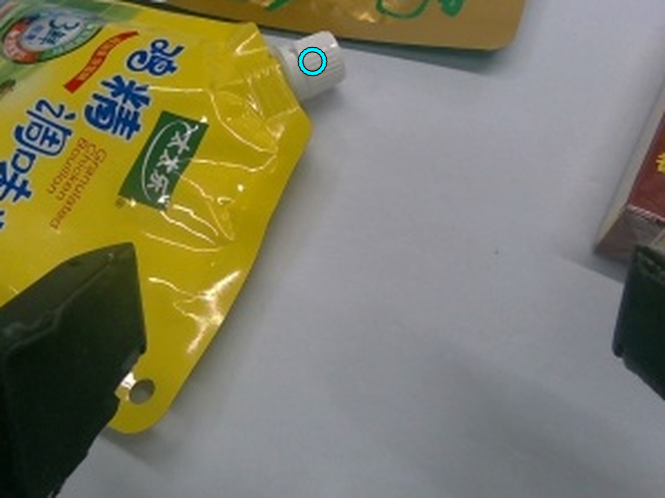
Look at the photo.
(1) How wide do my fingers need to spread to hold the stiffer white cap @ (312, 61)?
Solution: Side to side, the width of the stiffer white cap @ (312, 61) is about 0.021 m.
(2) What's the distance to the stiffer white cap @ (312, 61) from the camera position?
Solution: The stiffer white cap @ (312, 61) appears at a camera distance of 0.175 m.
